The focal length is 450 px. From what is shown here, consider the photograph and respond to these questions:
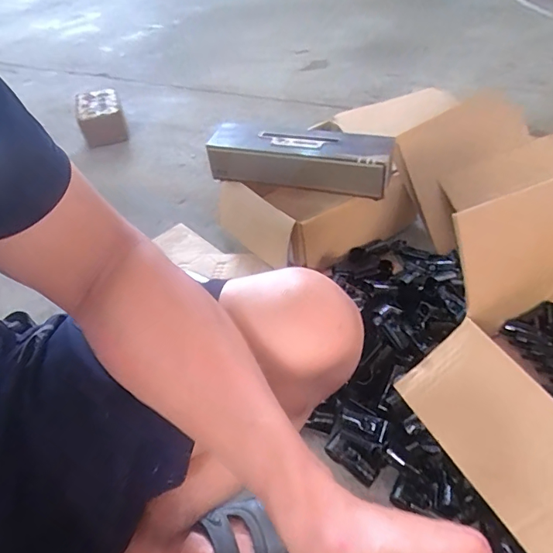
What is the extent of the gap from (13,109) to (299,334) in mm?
256

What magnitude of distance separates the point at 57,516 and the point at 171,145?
130.8cm

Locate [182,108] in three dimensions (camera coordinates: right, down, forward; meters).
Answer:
(-0.369, -0.657, 1.771)

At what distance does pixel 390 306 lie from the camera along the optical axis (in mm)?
797

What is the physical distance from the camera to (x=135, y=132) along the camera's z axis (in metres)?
1.658

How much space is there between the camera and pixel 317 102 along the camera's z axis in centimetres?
155.0

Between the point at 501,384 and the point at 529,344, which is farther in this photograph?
the point at 529,344

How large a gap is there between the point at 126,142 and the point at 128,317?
4.677 feet

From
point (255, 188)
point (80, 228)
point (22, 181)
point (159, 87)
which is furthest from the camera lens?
point (159, 87)

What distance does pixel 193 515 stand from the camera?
0.446m

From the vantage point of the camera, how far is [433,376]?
0.592m

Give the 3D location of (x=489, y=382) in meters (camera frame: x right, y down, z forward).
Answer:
(0.264, 0.132, 0.560)

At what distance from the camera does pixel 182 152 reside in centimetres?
147.3

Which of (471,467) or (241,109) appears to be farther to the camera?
(241,109)

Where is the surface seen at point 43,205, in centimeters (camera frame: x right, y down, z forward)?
(-16.2, -4.9, 31.5)

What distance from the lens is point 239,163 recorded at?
100.2 cm

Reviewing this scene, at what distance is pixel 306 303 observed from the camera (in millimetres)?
371

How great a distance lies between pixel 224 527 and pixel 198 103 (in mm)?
1550

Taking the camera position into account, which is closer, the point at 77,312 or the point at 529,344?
the point at 77,312

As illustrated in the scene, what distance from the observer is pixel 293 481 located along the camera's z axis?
0.269 meters

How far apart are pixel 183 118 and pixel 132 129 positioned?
19.2cm

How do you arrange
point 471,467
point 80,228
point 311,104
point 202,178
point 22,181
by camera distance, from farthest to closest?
1. point 311,104
2. point 202,178
3. point 471,467
4. point 80,228
5. point 22,181

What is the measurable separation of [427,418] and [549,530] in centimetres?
16.6
